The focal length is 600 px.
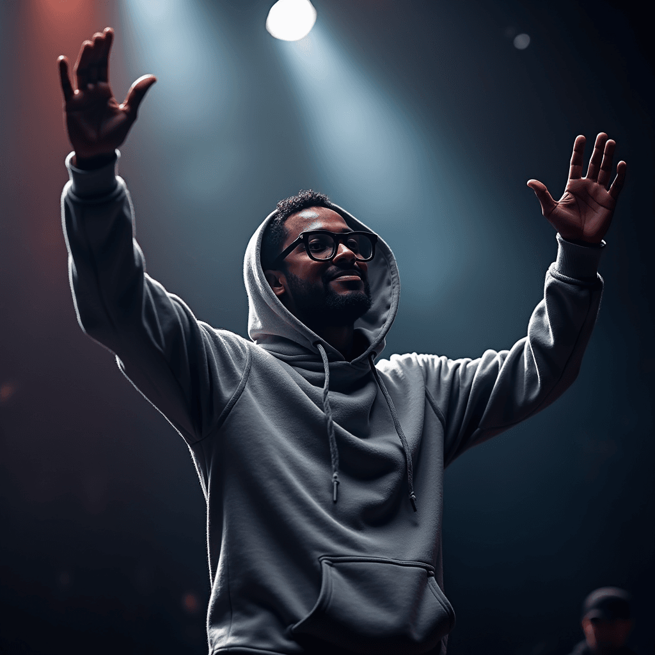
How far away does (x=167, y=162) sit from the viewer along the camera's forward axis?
3.02 metres

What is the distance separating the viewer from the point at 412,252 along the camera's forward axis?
309 cm

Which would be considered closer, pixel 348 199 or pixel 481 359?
pixel 481 359

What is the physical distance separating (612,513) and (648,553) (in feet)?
0.76

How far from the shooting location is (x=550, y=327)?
1443 millimetres

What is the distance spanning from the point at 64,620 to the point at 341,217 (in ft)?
6.99

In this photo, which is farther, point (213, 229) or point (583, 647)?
point (213, 229)

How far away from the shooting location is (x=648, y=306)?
3070mm

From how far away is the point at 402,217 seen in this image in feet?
10.2

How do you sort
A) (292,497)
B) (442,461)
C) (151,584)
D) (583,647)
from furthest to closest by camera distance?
(151,584), (583,647), (442,461), (292,497)

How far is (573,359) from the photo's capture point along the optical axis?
1.46 m

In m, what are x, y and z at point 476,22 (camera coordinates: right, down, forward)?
(0.80, -1.63, 3.21)

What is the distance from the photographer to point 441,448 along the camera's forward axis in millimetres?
1462

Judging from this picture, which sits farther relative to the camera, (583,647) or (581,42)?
(581,42)

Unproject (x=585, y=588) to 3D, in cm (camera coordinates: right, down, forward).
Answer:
(120, 121, 278)

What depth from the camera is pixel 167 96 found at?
3.04 meters

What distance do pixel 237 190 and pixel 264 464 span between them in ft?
6.96

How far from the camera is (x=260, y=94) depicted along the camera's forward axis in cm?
313

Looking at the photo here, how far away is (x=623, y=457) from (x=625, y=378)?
0.39m

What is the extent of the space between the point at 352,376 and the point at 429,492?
0.33 m

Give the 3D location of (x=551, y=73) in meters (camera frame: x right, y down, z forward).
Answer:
(1.18, -1.34, 3.18)

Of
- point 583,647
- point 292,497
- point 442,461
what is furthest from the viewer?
point 583,647

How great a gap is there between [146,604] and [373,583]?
1927mm
